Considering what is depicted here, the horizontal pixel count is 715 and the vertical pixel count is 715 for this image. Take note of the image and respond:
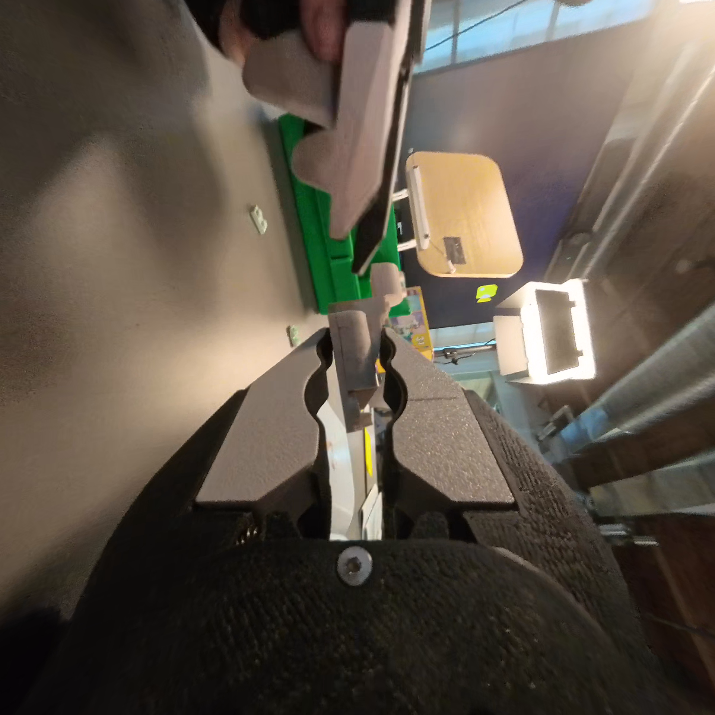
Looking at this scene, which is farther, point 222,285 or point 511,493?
point 222,285

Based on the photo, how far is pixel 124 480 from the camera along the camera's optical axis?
9.2cm

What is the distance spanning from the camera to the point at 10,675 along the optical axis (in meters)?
0.062

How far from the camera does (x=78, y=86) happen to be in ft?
0.302

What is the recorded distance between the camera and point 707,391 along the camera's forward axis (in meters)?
2.033

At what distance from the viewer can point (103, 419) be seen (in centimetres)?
8.8

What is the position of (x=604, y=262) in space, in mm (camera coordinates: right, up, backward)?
(2440, 938, -2958)

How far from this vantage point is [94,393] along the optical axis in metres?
0.086

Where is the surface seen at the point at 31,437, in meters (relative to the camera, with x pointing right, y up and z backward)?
(-0.077, -0.019, -0.071)

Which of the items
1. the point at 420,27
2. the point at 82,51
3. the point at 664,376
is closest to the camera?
the point at 82,51

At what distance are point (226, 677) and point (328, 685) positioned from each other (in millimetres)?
13

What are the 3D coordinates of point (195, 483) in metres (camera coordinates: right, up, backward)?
(-0.037, -0.028, -0.068)

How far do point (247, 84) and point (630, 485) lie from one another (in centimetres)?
407.4

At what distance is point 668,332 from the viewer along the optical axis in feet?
8.921

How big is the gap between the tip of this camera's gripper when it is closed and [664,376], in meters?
3.131

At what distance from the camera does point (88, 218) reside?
9.0 centimetres

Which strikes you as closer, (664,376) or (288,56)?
(288,56)

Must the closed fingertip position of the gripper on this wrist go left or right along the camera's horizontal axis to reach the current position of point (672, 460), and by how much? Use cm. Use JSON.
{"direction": "right", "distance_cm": 311.4}

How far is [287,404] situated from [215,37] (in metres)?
0.169

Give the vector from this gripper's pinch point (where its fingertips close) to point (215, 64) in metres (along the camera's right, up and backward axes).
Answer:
(-0.083, 0.160, -0.024)

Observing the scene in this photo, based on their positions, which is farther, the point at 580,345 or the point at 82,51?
the point at 580,345

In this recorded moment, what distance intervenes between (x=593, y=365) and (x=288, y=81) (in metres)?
0.702

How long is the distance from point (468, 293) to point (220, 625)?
2.378m

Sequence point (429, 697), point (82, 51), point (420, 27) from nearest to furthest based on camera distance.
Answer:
1. point (429, 697)
2. point (82, 51)
3. point (420, 27)

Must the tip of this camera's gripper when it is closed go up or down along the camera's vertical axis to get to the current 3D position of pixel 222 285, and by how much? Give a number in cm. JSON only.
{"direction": "up", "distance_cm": 2.4}

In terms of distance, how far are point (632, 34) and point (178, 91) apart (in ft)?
6.012

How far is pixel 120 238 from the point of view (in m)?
0.101
